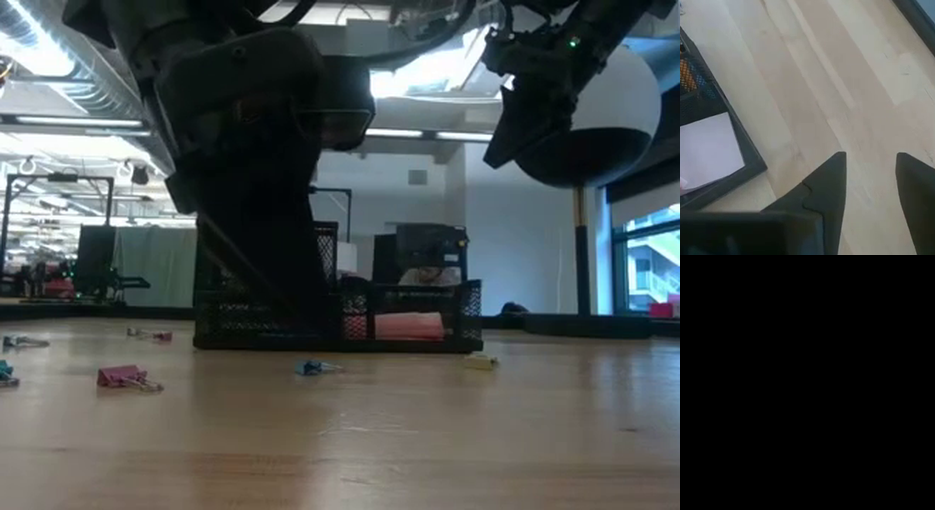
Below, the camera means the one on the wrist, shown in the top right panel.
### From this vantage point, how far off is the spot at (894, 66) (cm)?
32.7 centimetres

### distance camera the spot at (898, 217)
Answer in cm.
26.1 centimetres

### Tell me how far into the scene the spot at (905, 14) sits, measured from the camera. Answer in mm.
351 millimetres

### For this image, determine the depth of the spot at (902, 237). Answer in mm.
253 millimetres

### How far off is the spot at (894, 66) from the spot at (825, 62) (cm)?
9.5 centimetres

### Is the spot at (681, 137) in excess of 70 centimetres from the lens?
no

